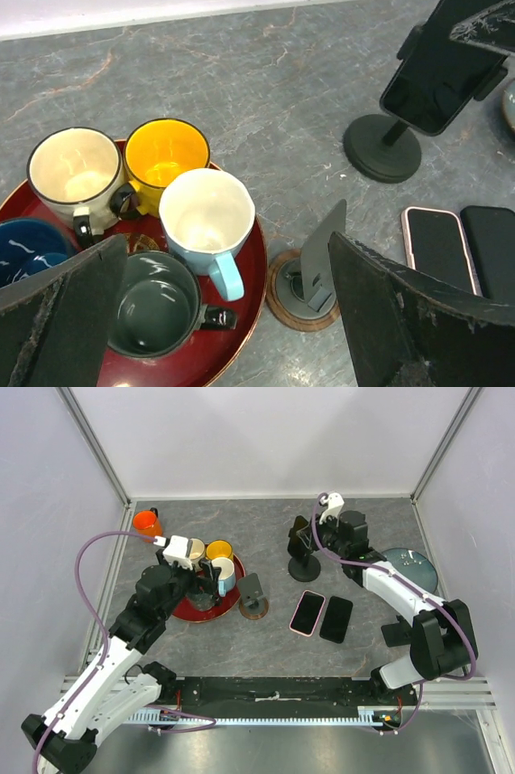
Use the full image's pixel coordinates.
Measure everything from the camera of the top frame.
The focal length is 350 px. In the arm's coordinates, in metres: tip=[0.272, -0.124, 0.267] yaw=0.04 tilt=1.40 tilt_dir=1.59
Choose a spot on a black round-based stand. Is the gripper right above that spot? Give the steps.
Black round-based stand: at (382, 148)
Where the gripper would land: (208, 320)
Gap right in the image ≈ 0.238 m
Gap up in the image ≈ 0.245 m
Image right, in the arm's axes = (cos(yaw), sin(yaw)) = (cos(0.04), sin(0.04)) = (0.999, 0.040)
Image up, in the arm's axes = (-sin(yaw), cos(yaw)) = (-0.040, 0.999)
Move = gap right × image right + gap up × image up = 0.238 × (0.999, 0.040) + 0.245 × (-0.040, 0.999) = (0.228, 0.254) m
Target = tip + move = (0.272, -0.124) + (0.228, 0.254) = (0.500, 0.130) m
Length of the move = √(0.228² + 0.254²) = 0.341 m
Lined up (within 0.02 m)? 0.341 ≥ 0.02, so no
